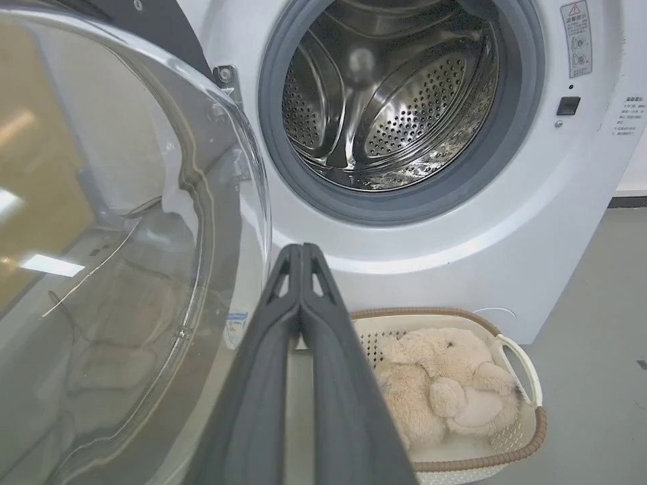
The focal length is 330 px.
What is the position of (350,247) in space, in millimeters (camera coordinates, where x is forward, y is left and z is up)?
(529, -41, -8)

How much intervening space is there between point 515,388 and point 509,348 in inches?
4.08

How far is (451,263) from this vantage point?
52.5 centimetres

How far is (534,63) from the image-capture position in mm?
367

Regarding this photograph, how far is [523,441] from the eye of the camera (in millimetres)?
431

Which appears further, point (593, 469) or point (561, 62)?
point (593, 469)

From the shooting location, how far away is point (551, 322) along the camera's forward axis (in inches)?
29.18

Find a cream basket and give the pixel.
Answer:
[515, 438]

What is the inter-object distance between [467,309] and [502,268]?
0.102 meters

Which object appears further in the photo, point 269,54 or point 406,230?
point 406,230

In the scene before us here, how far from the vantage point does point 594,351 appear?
0.680 m

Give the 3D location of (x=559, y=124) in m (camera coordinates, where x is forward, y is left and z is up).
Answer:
(0.412, -0.294, 0.148)

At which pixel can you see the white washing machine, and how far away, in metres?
(485, 221), 0.500 metres

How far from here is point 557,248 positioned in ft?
1.671

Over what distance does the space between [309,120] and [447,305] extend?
0.504m

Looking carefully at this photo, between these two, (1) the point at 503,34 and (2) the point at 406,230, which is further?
(2) the point at 406,230

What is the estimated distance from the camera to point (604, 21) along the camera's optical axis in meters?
0.340

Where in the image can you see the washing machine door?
(149, 27)

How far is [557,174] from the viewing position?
0.449m

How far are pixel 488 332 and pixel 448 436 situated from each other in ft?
0.564
